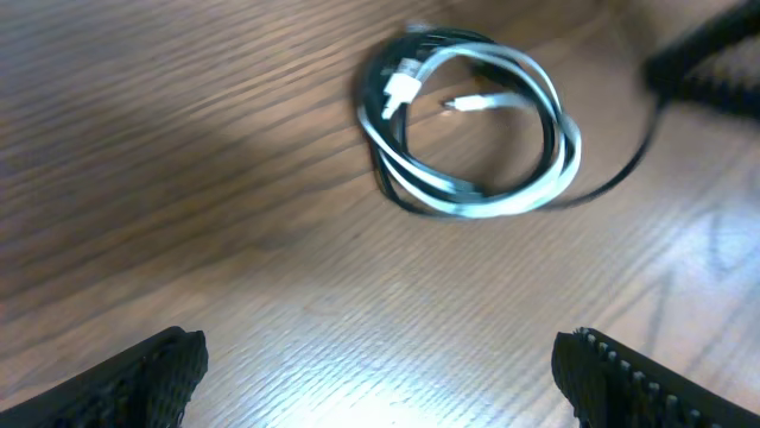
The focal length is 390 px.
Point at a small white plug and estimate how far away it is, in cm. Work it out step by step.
Position in the image: (401, 87)
Endpoints: (388, 82), (413, 98)
Apparent span = sqrt((413 - 388)**2 + (98 - 82)**2) = 30 px
Real span ~ 1.9 cm
Depth = focal length * real span / apparent span = 390 * 1.9 / 30 = 24.7 cm
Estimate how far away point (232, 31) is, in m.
0.223
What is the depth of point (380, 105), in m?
0.232
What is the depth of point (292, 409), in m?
0.193
